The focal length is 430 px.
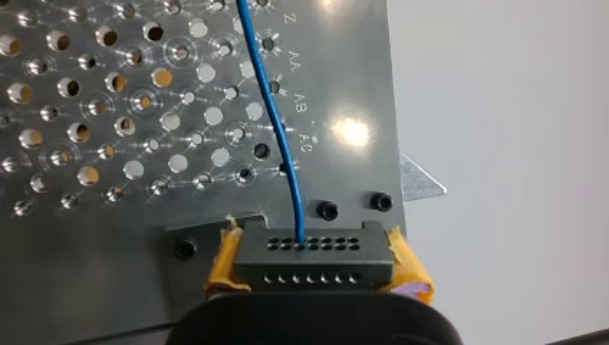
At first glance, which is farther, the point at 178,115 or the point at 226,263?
the point at 178,115

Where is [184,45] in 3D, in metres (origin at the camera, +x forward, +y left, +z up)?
(0.199, 0.056, 0.064)

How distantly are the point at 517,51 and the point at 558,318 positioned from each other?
187 mm

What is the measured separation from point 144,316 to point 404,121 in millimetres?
174

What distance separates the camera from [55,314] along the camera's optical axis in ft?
0.675

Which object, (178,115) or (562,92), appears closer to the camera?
(178,115)

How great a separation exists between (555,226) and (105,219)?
0.274 metres

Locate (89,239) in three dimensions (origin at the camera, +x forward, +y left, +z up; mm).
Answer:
(204, 102, -26)

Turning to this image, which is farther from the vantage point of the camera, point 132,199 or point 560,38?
point 560,38

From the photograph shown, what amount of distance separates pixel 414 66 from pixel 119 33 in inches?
6.07

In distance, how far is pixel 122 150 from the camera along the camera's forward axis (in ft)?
0.658

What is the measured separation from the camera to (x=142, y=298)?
21.2 cm

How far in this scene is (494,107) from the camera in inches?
10.33

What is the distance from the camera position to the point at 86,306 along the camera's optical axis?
8.19 inches

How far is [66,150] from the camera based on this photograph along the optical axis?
0.196m

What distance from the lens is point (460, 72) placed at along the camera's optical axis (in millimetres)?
254

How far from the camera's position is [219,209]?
213 mm
